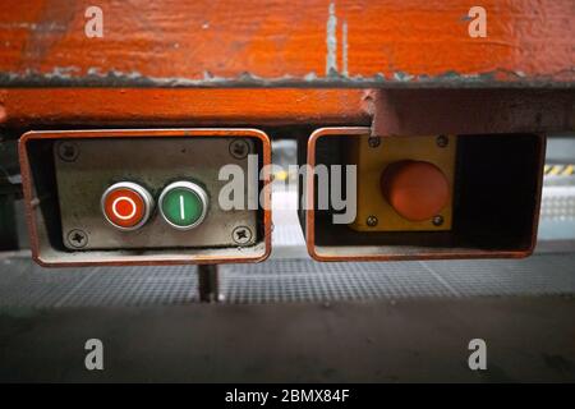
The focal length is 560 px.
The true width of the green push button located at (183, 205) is 0.027 metres.
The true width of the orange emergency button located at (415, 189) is 0.041 metres.
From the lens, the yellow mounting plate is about 0.356 metres away.
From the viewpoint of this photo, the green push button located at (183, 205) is 0.320 metres away.
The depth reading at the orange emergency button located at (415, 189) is 0.327 metres.
